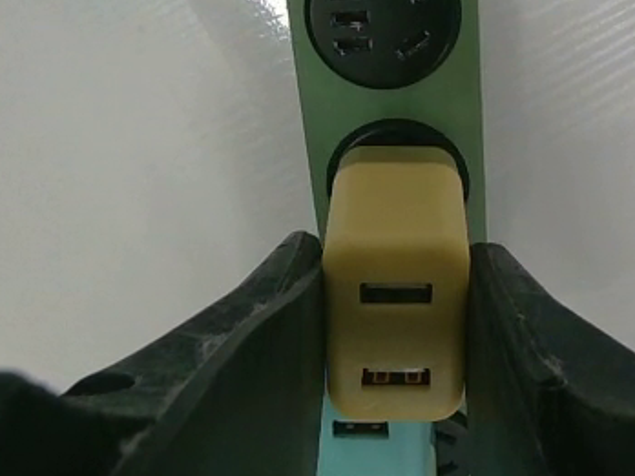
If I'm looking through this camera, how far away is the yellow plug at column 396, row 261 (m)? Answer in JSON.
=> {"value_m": 0.123}
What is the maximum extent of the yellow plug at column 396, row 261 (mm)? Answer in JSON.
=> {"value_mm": 55}
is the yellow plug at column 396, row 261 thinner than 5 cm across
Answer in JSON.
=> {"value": true}
